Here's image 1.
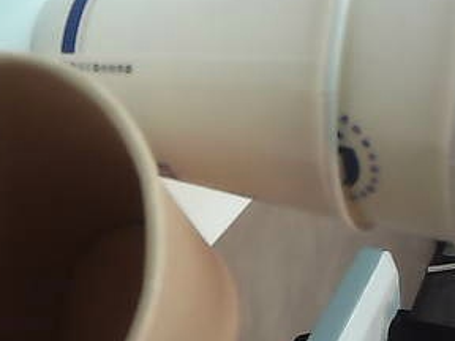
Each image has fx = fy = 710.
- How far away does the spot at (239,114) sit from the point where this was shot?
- around 15.7 centimeters
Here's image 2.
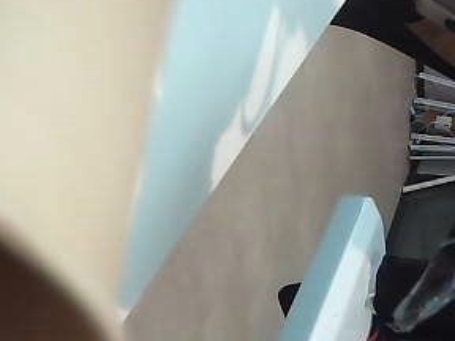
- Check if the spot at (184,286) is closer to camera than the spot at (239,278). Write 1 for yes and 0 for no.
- 1
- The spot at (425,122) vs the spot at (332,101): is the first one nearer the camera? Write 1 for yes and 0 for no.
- 0
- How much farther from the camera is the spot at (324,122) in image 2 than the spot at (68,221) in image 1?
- 317.1 centimeters
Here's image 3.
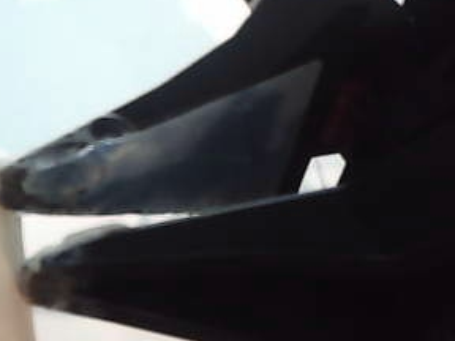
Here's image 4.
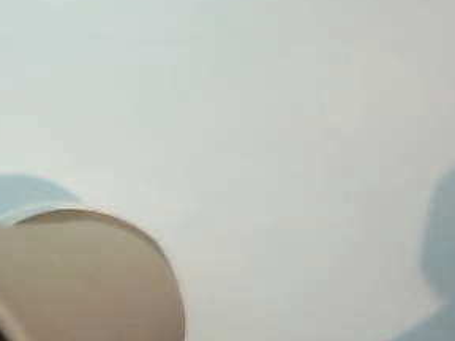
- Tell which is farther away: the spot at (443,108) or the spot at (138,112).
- the spot at (443,108)
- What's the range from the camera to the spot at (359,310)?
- around 38.1 centimeters
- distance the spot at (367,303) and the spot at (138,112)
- around 15.5 centimeters
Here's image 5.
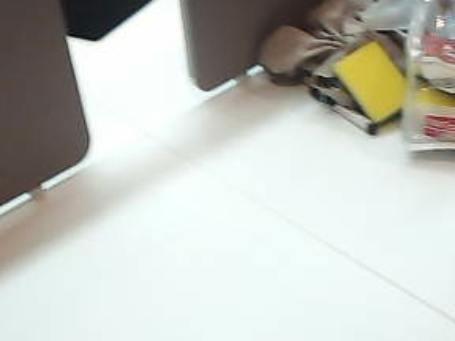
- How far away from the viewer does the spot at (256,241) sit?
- around 89.1 centimeters
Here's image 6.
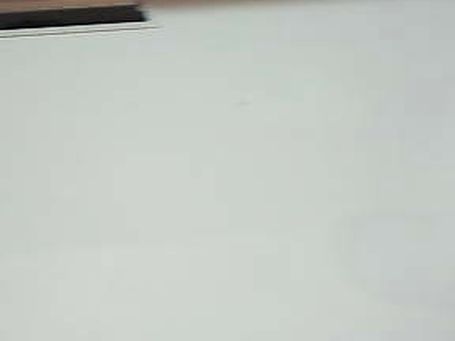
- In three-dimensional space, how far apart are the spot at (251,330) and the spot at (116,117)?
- around 22.3 centimeters
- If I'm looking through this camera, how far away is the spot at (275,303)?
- around 33.8 centimeters
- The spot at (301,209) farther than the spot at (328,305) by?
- around 6.7 centimeters
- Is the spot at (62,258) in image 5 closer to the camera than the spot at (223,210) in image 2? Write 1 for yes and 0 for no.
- 1
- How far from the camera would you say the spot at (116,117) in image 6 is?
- around 49.6 centimeters
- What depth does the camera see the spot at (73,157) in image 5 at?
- around 100.5 centimeters
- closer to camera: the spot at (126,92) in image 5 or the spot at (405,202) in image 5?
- the spot at (405,202) in image 5
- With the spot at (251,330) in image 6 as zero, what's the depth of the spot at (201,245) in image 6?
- around 5.1 centimeters
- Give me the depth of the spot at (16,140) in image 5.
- around 92.0 centimeters
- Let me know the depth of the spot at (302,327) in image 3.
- around 13.6 centimeters
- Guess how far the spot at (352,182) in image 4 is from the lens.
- around 38.9 centimeters
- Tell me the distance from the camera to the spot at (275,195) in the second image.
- around 281.1 centimeters
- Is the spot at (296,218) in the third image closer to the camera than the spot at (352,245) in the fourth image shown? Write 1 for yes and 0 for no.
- 1
